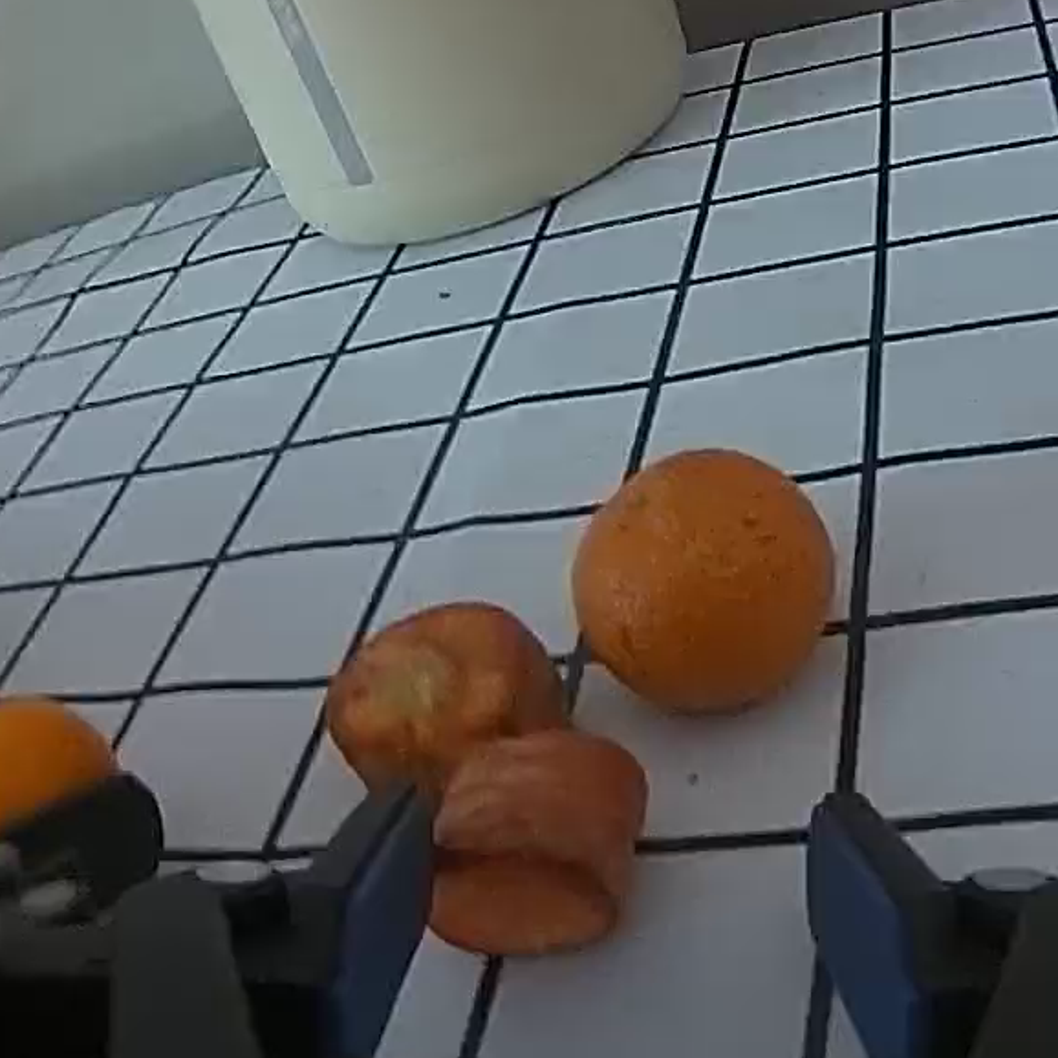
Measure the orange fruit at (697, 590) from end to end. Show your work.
Actual size ~ 3.7 cm
Opposite edges: (615, 673), (799, 489)
Apparent size = sqrt((799 - 615)**2 + (673 - 489)**2) = 260 px
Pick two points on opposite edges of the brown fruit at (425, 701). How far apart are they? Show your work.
Actual size ~ 3.4 cm
Opposite edges: (340, 748), (537, 640)
Apparent size = sqrt((537 - 340)**2 + (748 - 640)**2) = 225 px
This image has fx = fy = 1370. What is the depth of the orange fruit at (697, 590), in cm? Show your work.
Depth = focal length * actual size / apparent size = 1370 * 3.7 / 260 = 19.5 cm
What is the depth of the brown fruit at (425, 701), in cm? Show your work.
Depth = focal length * actual size / apparent size = 1370 * 3.4 / 225 = 20.7 cm
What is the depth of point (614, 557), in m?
0.20
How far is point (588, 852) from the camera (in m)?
0.17
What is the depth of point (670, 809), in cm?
19.2
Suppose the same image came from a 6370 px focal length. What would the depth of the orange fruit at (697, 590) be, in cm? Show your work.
Depth = focal length * actual size / apparent size = 6370 * 3.7 / 260 = 90.7 cm
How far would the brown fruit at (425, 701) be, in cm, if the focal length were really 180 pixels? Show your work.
Depth = focal length * actual size / apparent size = 180 * 3.4 / 225 = 2.7 cm
